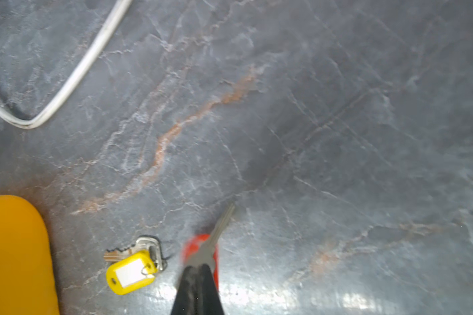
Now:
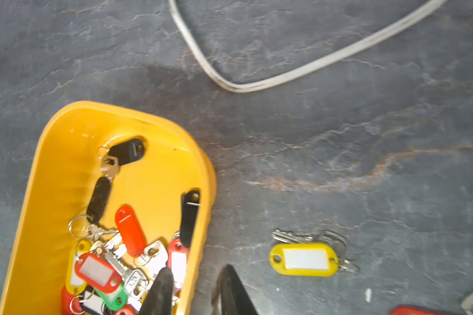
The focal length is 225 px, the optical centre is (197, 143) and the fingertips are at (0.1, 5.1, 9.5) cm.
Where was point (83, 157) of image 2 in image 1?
out of view
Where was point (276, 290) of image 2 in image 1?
[124, 312]
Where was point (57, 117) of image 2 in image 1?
out of view
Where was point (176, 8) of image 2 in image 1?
out of view
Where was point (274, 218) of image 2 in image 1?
[101, 241]
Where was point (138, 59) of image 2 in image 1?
out of view
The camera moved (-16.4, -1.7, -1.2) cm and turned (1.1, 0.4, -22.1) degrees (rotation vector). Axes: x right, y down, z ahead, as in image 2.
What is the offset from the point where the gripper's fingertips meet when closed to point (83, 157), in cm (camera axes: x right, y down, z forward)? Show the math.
Same point in image 1: out of view, so can't triangulate
Depth ≈ 23.9 cm
Right of the camera = (x - centre x) * depth / focal length = (83 - 197) * 23.9 / 225 = -12.1 cm
Down from the camera = (y - centre y) * depth / focal length = (157 - 143) * 23.9 / 225 = 1.5 cm
Offset = (right, down, depth) - fingertips = (-12.1, 1.5, 23.9) - (0.1, 5.1, 9.5) = (-12.2, -3.6, 14.4) cm
If I closed now, would that point be between the fingertips? no
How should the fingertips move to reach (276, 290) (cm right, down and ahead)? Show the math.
Same point in image 1: (124, 312)
Lens distortion: small
Corrected for the turn = (124, 312) rotated by (-1.1, -0.4, 22.1) degrees = (61, 278)
Parallax in x = 61 - 276 = -215 px
Pixels from centre = 61 - 197 = -136 px
Depth = (focal length * move right - pixels from centre * move ahead) / parallax = (225 * (-16.4) - (-136) * (-1.2)) / (-215) = (-3690 - 163.2) / (-215) = -3853.2 / (-215) = 17.9 cm
Right of the camera ≈ 6.3 cm
Down from the camera ≈ 11.0 cm
Offset = (right, down, depth) - fingertips = (6.3, 11.0, 17.9) - (0.1, 5.1, 9.5) = (6.2, 5.9, 8.4) cm
If I closed now, would that point be between the fingertips? no
